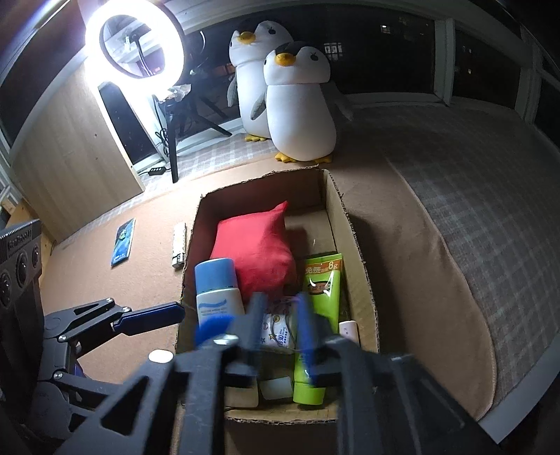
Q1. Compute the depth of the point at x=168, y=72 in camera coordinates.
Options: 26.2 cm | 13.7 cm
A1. 26.2 cm

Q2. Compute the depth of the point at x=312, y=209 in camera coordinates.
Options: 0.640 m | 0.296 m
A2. 0.296 m

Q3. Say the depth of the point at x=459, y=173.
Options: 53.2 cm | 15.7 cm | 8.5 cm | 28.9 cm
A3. 28.9 cm

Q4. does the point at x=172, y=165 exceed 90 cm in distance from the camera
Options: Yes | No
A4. No

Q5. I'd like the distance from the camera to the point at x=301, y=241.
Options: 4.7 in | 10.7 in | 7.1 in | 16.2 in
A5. 10.7 in

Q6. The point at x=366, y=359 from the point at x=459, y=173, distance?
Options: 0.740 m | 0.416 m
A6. 0.416 m

